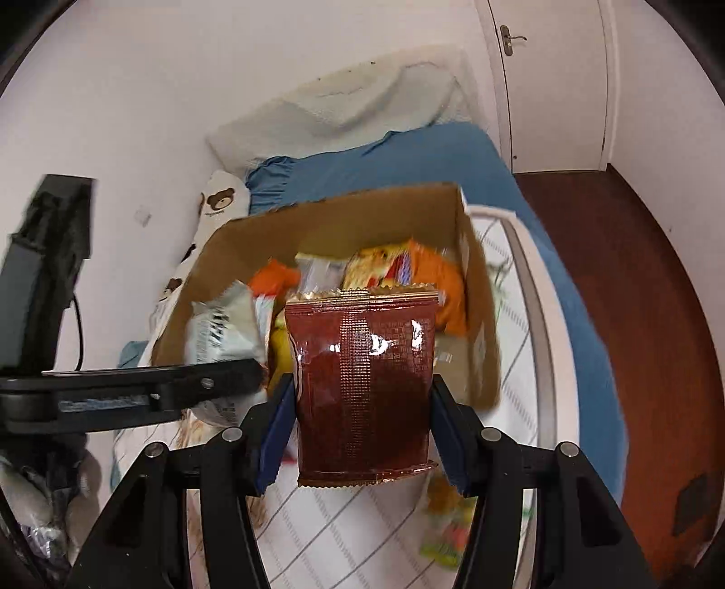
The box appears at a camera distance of 0.345 m.
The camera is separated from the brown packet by 0.106 m.
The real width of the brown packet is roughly 0.053 m.
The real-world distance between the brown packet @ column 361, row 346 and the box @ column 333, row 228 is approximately 0.266 m.
